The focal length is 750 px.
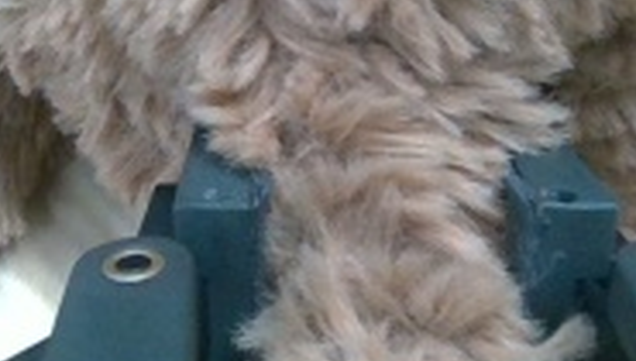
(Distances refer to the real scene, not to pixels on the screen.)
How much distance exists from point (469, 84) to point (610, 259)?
2.4 centimetres

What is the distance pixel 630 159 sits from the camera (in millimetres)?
110

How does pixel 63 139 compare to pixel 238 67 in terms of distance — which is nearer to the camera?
pixel 238 67

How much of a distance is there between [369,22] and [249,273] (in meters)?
0.03

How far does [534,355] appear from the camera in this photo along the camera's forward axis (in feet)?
0.25

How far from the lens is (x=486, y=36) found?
8.2 cm

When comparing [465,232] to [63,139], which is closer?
[465,232]

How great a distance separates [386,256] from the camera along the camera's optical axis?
0.262ft

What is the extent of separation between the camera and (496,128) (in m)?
0.09

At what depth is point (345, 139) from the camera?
8.2cm

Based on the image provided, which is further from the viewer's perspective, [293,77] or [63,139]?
[63,139]

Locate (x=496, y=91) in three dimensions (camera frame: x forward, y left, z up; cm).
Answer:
(8.5, -2.0, 1.0)

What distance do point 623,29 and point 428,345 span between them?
0.05 metres

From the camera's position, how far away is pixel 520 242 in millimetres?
80

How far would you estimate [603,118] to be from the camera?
102 millimetres

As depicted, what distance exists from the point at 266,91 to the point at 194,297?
2.6cm

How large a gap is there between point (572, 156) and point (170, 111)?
0.05 meters

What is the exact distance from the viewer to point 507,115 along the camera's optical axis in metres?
0.09

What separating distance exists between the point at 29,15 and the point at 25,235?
0.07m

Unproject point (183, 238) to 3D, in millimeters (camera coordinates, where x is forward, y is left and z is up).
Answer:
(77, 14, -6)

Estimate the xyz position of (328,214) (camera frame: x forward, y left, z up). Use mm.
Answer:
(81, -1, -3)
